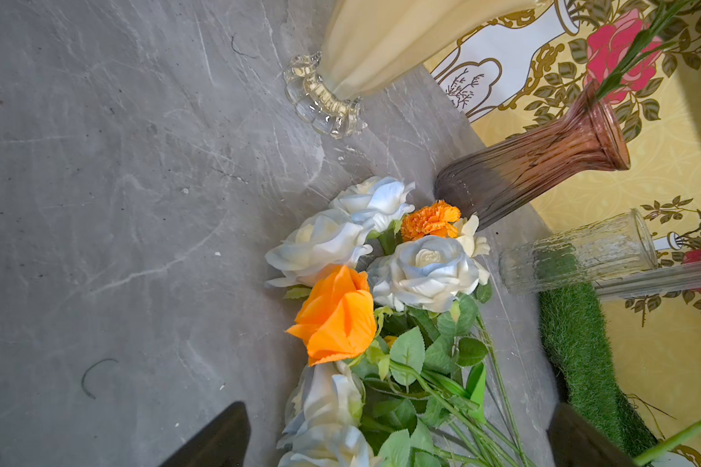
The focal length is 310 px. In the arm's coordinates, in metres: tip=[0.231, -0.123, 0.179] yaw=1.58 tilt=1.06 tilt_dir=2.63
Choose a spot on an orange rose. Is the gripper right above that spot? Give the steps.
Orange rose: pixel (335, 324)
Where the gripper would land: (230, 398)
Error right in the picture ≈ 0.034 m
Error up in the picture ≈ 0.043 m
Picture right, in the arm's axes = (cos(yaw), sin(yaw)) = (cos(1.58), sin(1.58)) = (-0.009, 1.000)
Picture up, in the arm's axes = (-sin(yaw), cos(yaw)) = (-1.000, -0.009)
Move = error right × picture right + error up × picture up = 0.034 × (-0.009, 1.000) + 0.043 × (-1.000, -0.009) = (-0.043, 0.034) m
New position = tip + move = (0.231, -0.123) + (-0.043, 0.034) = (0.188, -0.089) m
Distance to move = √((-0.043)² + 0.034²) = 0.055 m
Lined up (within 0.02 m)? 0.055 ≥ 0.02, so no
